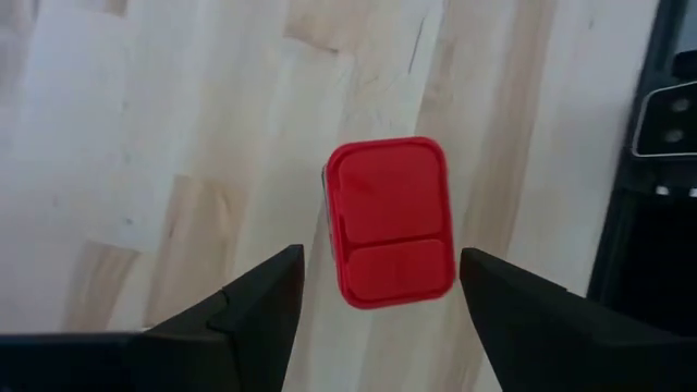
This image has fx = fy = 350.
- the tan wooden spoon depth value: Tan wooden spoon not visible.
- red-lidded paprika tin position in the image: [389, 221]
- point [520, 213] depth: 229 mm.
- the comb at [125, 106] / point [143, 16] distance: Not in view.
